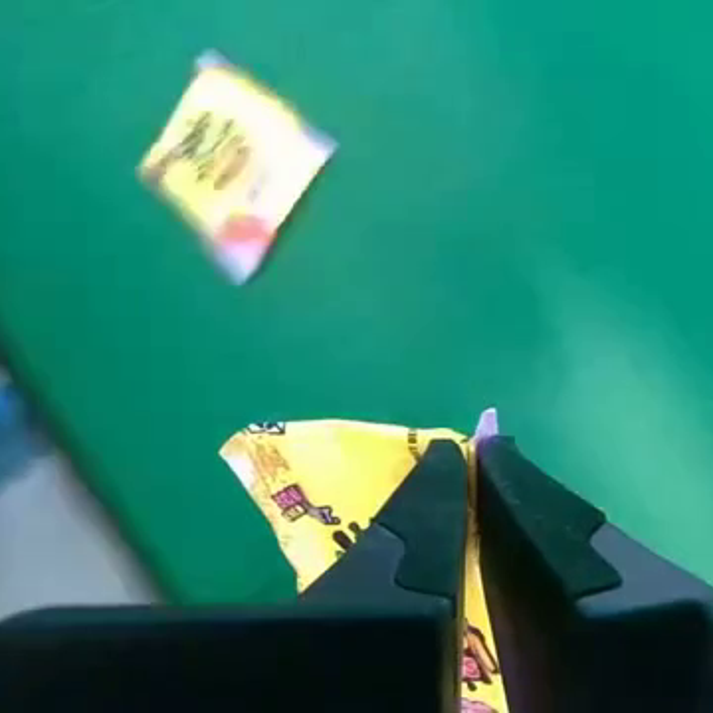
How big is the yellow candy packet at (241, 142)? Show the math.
Actual size ≈ 7.7 cm
Endpoints: (190, 223), (272, 94)
Size in pixels = √((272 - 190)² + (223 - 94)²) = 153 px
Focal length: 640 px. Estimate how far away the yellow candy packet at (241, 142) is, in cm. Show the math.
Distance from the camera = focal length × actual size / size in pixels = 640 × 7.7 / 153 = 32.2 cm
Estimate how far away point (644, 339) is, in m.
0.302
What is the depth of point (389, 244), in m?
0.317
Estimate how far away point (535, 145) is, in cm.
29.5
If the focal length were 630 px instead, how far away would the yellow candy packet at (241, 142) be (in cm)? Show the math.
Distance from the camera = focal length × actual size / size in pixels = 630 × 7.7 / 153 = 31.7 cm
